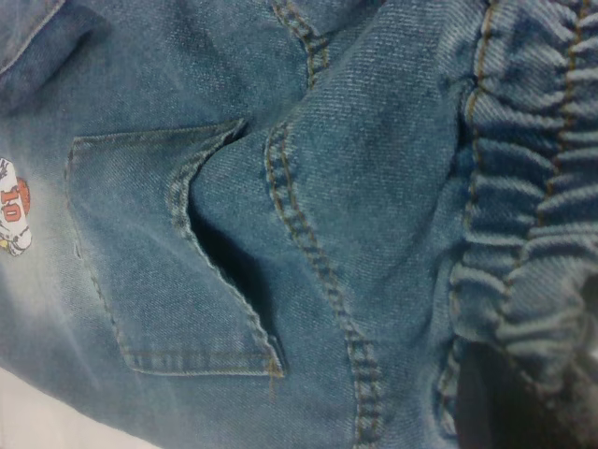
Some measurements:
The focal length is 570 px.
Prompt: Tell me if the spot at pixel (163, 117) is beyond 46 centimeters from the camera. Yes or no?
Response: no

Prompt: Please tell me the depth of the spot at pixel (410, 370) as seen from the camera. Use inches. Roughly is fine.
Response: It's 6 inches away.

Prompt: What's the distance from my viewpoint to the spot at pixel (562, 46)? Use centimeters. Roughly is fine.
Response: I'd estimate 12 centimeters.

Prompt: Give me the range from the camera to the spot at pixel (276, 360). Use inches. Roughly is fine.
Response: About 8 inches from the camera.

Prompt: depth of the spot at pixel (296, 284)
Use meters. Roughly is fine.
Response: 0.18 meters, roughly.

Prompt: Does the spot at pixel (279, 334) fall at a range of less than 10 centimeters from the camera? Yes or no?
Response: no

